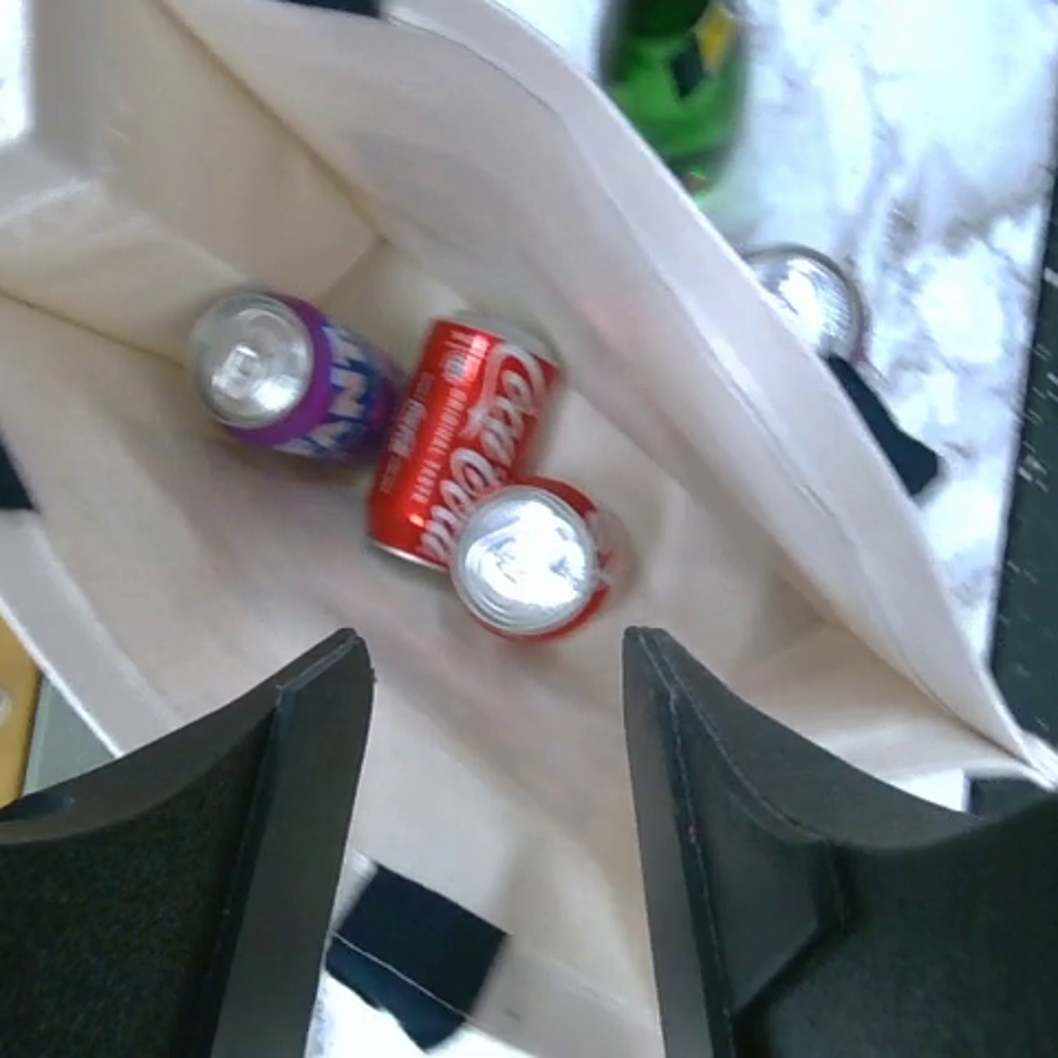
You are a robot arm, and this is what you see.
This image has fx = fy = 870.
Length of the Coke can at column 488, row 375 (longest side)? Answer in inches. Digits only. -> 4.5
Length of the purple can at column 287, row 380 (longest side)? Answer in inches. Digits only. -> 3.7
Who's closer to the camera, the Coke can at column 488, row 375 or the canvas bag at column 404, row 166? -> canvas bag
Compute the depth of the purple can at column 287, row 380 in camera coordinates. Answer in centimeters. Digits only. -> 34.6
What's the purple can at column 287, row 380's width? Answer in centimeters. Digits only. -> 6.0
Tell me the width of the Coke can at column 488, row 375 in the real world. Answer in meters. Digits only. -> 0.060
